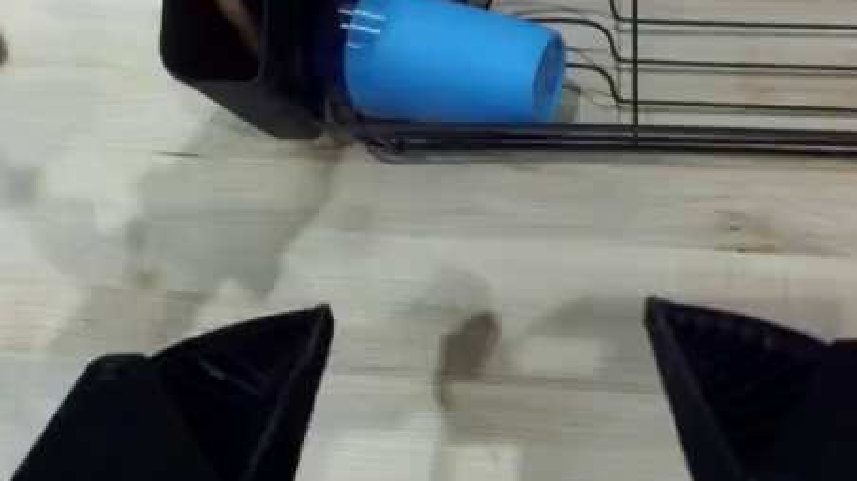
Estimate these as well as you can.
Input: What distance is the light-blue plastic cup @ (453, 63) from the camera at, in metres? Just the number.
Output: 0.353
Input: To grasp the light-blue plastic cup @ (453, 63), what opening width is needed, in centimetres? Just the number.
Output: 6.0
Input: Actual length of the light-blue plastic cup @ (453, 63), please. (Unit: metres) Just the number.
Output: 0.123
